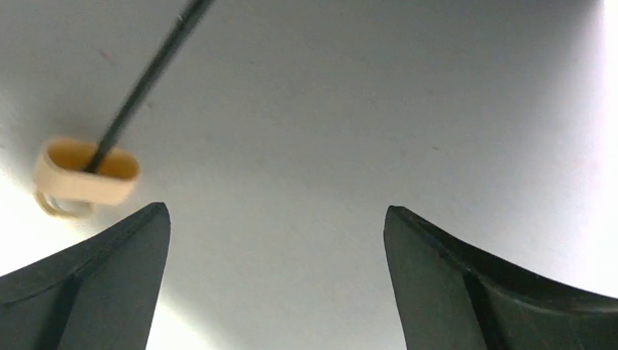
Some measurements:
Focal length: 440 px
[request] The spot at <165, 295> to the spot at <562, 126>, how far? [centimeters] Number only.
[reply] 37.8
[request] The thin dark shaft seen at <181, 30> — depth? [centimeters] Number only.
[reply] 29.7
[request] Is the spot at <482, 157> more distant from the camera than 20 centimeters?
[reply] Yes
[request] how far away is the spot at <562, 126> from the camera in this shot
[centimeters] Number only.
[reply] 41.9
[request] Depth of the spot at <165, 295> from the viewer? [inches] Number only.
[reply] 10.5
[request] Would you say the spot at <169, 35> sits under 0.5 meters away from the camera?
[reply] Yes
